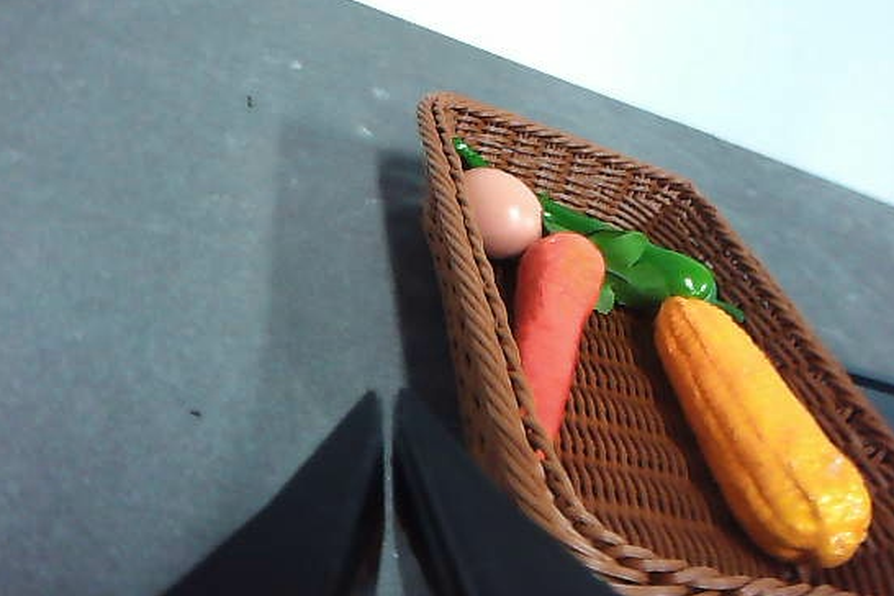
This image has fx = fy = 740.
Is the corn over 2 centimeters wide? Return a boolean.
True
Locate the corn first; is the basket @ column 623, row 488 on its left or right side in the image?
left
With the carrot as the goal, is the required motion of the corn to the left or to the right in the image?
left
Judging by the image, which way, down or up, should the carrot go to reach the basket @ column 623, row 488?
down
